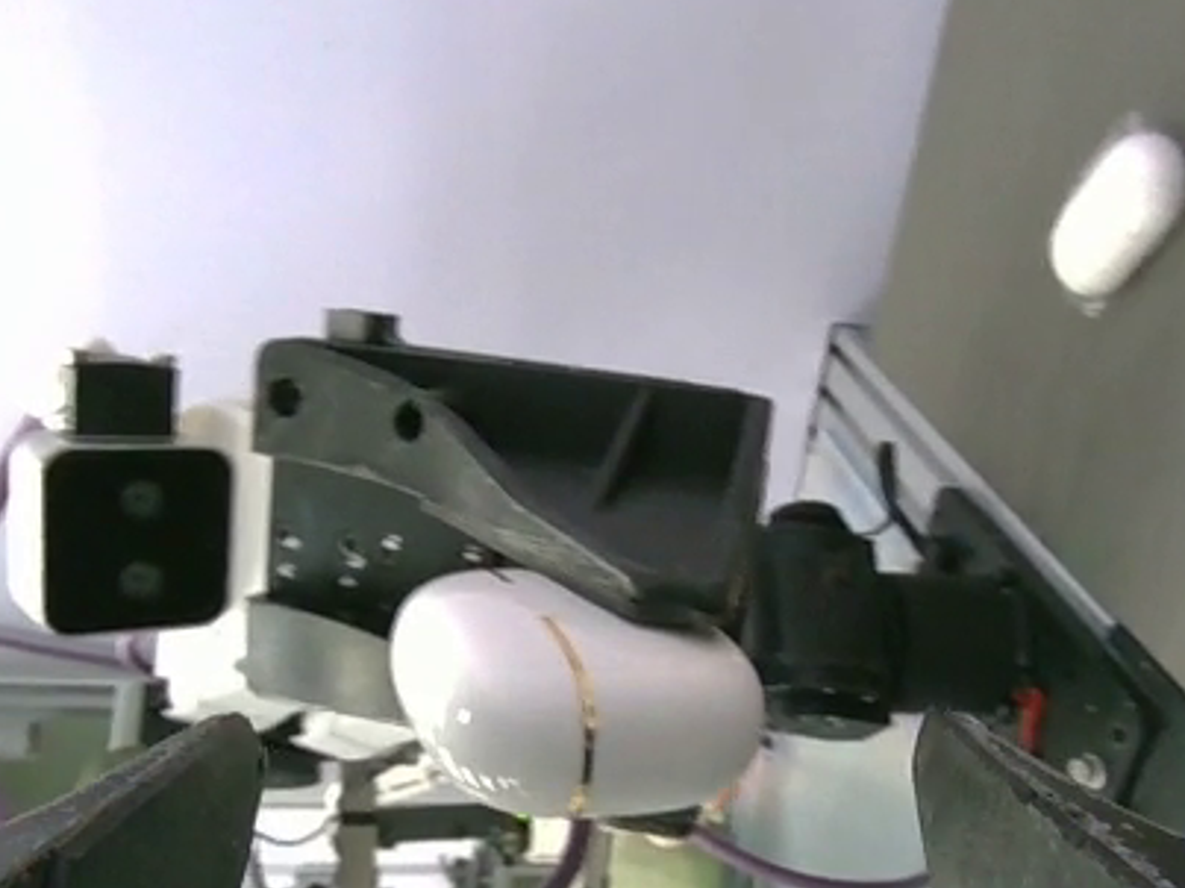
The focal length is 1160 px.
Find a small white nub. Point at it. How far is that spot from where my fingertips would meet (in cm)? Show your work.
Where the fingertips would meet: at (588, 736), depth ≈ 14.9 cm
Small white nub: at (1124, 210), depth ≈ 41.6 cm
Ahead = object depth − fingertip depth = 41.6 − 14.9 = 26.7 cm
Right of the fingertips ≈ 18.9 cm
Down from the fingertips ≈ -15.5 cm
Distance = √(ahead² + right² + down²) = √(26.7² + 18.9² + (-15.5)²) = 36.2 cm
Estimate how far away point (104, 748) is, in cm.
82.7
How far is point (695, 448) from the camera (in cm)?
20.8
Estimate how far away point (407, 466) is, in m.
0.203
